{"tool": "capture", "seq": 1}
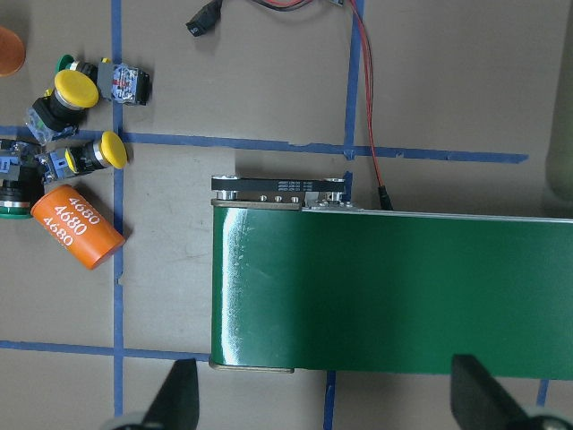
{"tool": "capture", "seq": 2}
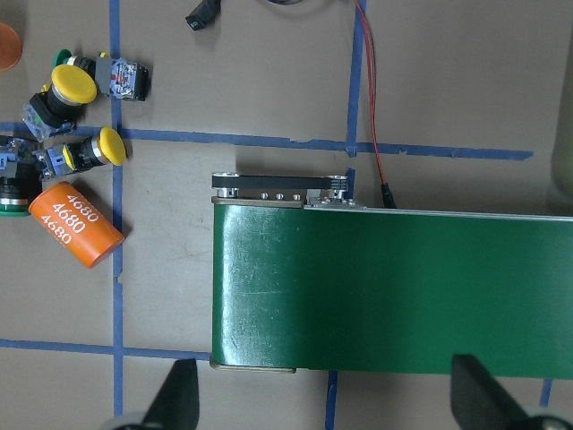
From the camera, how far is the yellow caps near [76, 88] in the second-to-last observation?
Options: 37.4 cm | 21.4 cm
37.4 cm
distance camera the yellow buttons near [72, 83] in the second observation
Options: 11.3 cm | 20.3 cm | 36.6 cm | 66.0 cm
36.6 cm
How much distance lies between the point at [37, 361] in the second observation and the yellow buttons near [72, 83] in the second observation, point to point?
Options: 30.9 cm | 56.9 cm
30.9 cm
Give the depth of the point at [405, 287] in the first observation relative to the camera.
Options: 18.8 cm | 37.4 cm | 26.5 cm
37.4 cm
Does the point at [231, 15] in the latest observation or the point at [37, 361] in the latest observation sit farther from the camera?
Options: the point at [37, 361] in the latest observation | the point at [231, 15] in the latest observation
the point at [37, 361] in the latest observation
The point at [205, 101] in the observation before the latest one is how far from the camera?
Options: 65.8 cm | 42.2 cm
42.2 cm
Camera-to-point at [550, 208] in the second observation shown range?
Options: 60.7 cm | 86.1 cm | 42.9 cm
42.9 cm
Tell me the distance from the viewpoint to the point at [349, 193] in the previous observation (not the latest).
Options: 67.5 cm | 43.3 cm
43.3 cm
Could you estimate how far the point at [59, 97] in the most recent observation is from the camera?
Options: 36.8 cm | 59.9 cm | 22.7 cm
36.8 cm
